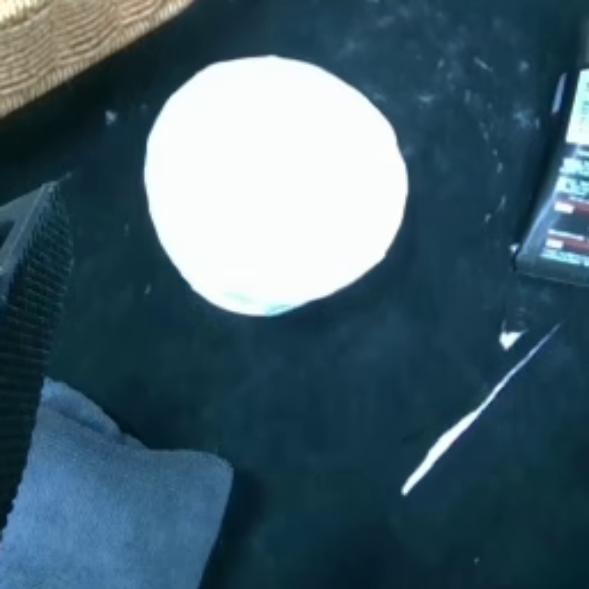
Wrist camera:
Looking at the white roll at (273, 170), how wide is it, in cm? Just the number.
10
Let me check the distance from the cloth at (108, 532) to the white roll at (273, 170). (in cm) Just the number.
14
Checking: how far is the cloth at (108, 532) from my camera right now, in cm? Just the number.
23
